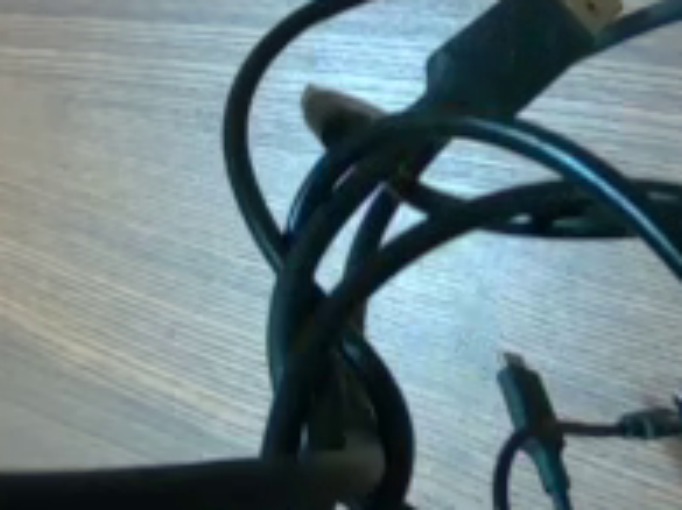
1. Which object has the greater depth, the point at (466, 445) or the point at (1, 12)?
The point at (1, 12)
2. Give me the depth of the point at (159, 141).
0.427 m
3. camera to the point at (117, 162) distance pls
0.436 m
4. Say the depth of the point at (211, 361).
0.398 m
